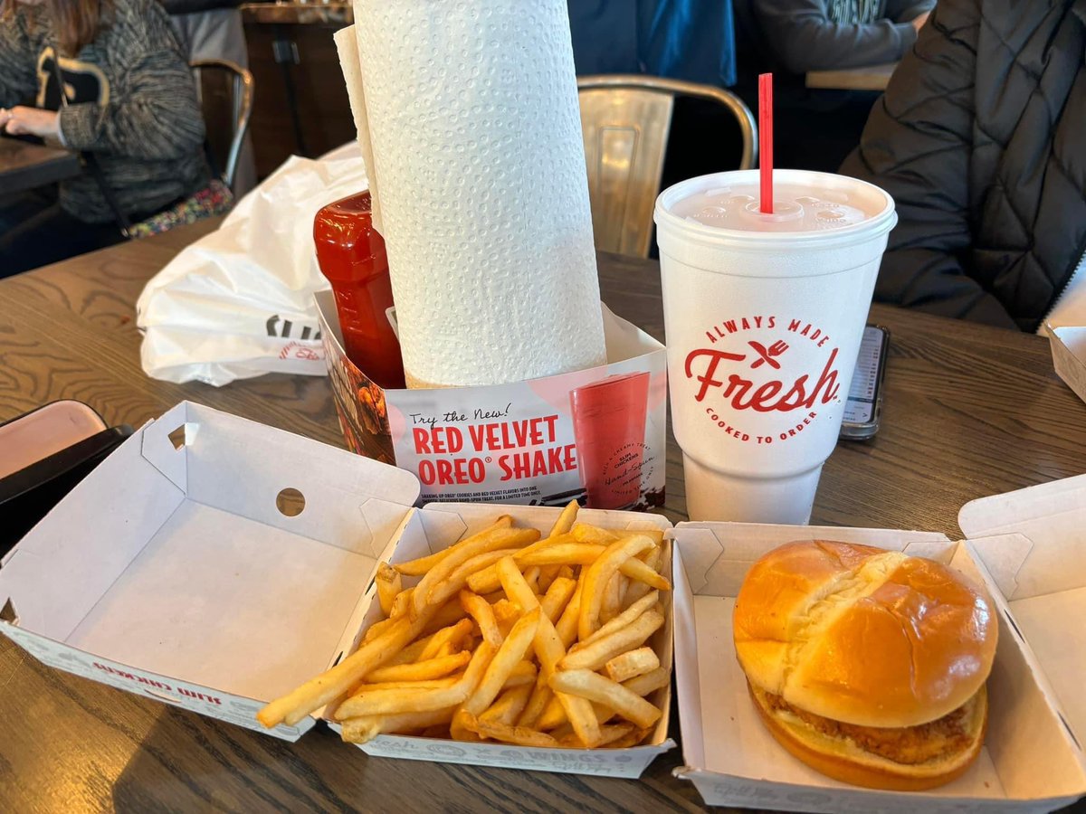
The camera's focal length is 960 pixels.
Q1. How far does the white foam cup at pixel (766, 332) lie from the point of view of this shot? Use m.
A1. I'd say 0.435 metres.

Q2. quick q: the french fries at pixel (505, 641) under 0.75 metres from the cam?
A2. yes

